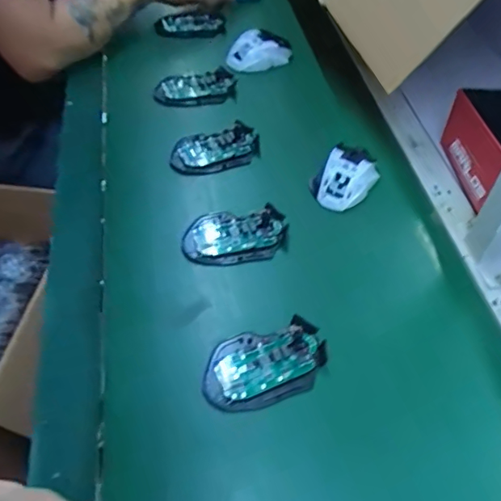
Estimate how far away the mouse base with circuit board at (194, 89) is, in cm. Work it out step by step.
Opposite edges: (153, 96), (237, 81)
True span ≈ 12.8 cm
Span in the image = √((237 - 153)² + (96 - 81)²) = 85 px
Focal length ≈ 480 px
Distance from the camera = focal length · true span / span in the image = 480 · 12.8 / 85 = 72.3 cm
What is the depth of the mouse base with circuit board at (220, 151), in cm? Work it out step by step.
Opposite edges: (170, 165), (259, 137)
True span ≈ 12.3 cm
Span in the image = √((259 - 170)² + (165 - 137)²) = 93 px
Distance from the camera = focal length · true span / span in the image = 480 · 12.3 / 93 = 63.5 cm
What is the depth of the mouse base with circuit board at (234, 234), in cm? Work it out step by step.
Opposite edges: (181, 246), (288, 227)
True span ≈ 12.3 cm
Span in the image = √((288 - 181)² + (246 - 227)²) = 109 px
Distance from the camera = focal length · true span / span in the image = 480 · 12.3 / 109 = 54.2 cm
